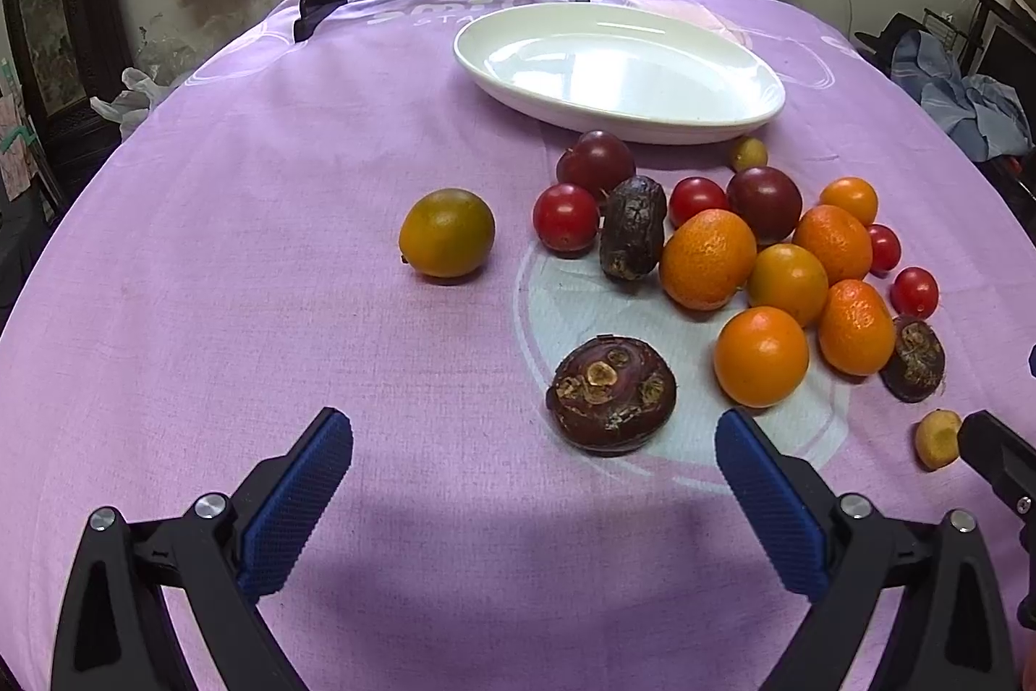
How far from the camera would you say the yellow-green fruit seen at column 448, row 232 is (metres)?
0.174 m
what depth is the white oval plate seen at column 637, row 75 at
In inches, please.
12.8 in
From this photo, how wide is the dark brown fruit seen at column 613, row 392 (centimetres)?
4.1 cm
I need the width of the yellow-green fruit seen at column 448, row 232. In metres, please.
0.039 m
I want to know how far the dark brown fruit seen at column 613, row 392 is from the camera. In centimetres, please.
13.7 cm
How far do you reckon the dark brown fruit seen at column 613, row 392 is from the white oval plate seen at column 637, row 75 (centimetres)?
28.4 cm
